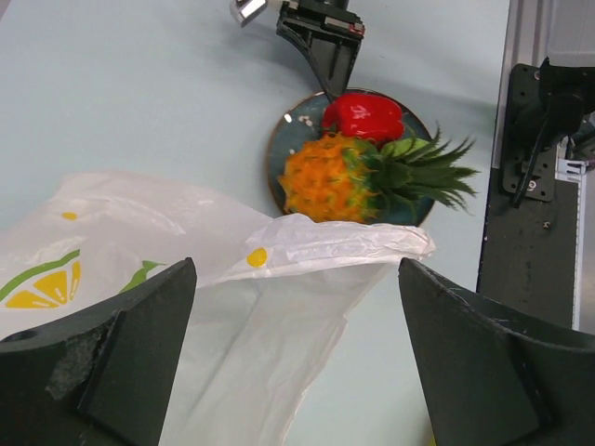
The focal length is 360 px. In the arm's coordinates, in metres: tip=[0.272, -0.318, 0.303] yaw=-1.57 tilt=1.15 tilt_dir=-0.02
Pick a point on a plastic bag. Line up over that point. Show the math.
Plastic bag: pixel (248, 390)
Going straight down, the gripper lands at: (290, 300)
Offset right in the picture ~ -0.047 m
Offset up in the picture ~ -0.099 m
Picture right, in the arm's axes = (cos(yaw), sin(yaw)) = (cos(-1.57), sin(-1.57)) = (0.001, -1.000)
Picture up, in the arm's axes = (-sin(yaw), cos(yaw)) = (1.000, 0.001)
Move = offset right * picture right + offset up * picture up = -0.047 * (0.001, -1.000) + (-0.099) * (1.000, 0.001) = (-0.099, 0.047) m
Goal = tip + move = (0.272, -0.318) + (-0.099, 0.047) = (0.173, -0.271) m
Distance to move = sqrt((-0.099)**2 + 0.047**2) = 0.110 m
Lined up to begin with (within 0.02 m)? 0.110 >= 0.02, so no
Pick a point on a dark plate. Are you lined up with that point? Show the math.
Dark plate: pixel (298, 125)
Going straight down, the gripper lands at: (290, 300)
Offset right in the picture ~ 0.011 m
Offset up in the picture ~ 0.218 m
Picture right, in the arm's axes = (cos(yaw), sin(yaw)) = (cos(-1.57), sin(-1.57)) = (0.001, -1.000)
Picture up, in the arm's axes = (-sin(yaw), cos(yaw)) = (1.000, 0.001)
Move = offset right * picture right + offset up * picture up = 0.011 * (0.001, -1.000) + 0.218 * (1.000, 0.001) = (0.218, -0.011) m
Goal = tip + move = (0.272, -0.318) + (0.218, -0.011) = (0.490, -0.329) m
Distance to move = sqrt(0.218**2 + (-0.011)**2) = 0.218 m
Lined up (within 0.02 m)? 0.218 >= 0.02, so no
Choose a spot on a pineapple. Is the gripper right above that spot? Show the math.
Pineapple: pixel (337, 178)
Going straight down, the gripper lands at: (290, 300)
Offset right in the picture ~ 0.044 m
Offset up in the picture ~ 0.106 m
Picture right, in the arm's axes = (cos(yaw), sin(yaw)) = (cos(-1.57), sin(-1.57)) = (0.001, -1.000)
Picture up, in the arm's axes = (-sin(yaw), cos(yaw)) = (1.000, 0.001)
Move = offset right * picture right + offset up * picture up = 0.044 * (0.001, -1.000) + 0.106 * (1.000, 0.001) = (0.106, -0.044) m
Goal = tip + move = (0.272, -0.318) + (0.106, -0.044) = (0.378, -0.362) m
Distance to move = sqrt(0.106**2 + (-0.044)**2) = 0.115 m
Lined up (within 0.02 m)? 0.115 >= 0.02, so no
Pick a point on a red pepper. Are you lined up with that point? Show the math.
Red pepper: pixel (360, 115)
Going straight down, the gripper lands at: (290, 300)
Offset right in the picture ~ 0.074 m
Offset up in the picture ~ 0.189 m
Picture right, in the arm's axes = (cos(yaw), sin(yaw)) = (cos(-1.57), sin(-1.57)) = (0.001, -1.000)
Picture up, in the arm's axes = (-sin(yaw), cos(yaw)) = (1.000, 0.001)
Move = offset right * picture right + offset up * picture up = 0.074 * (0.001, -1.000) + 0.189 * (1.000, 0.001) = (0.189, -0.074) m
Goal = tip + move = (0.272, -0.318) + (0.189, -0.074) = (0.461, -0.392) m
Distance to move = sqrt(0.189**2 + (-0.074)**2) = 0.203 m
Lined up (within 0.02 m)? 0.203 >= 0.02, so no
